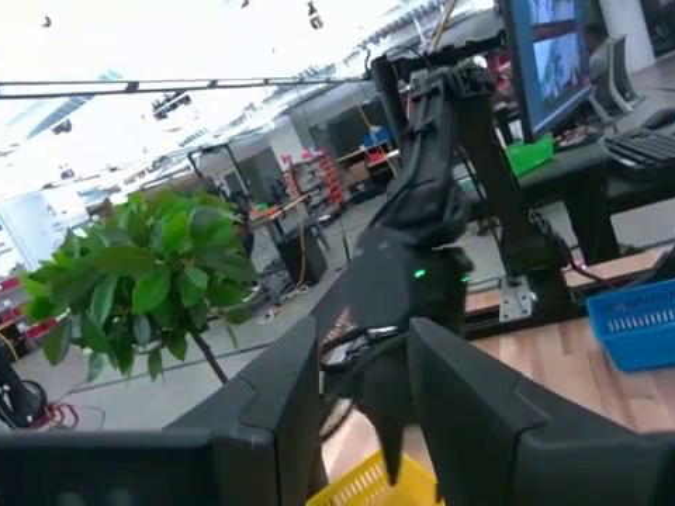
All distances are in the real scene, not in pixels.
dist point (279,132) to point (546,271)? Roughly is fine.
5.11 metres
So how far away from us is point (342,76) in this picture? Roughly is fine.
5.53 metres
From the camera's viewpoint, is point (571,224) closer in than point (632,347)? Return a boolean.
false
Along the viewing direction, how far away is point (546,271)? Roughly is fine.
0.76 metres
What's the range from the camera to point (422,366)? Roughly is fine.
0.09 metres
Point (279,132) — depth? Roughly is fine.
5.54 metres
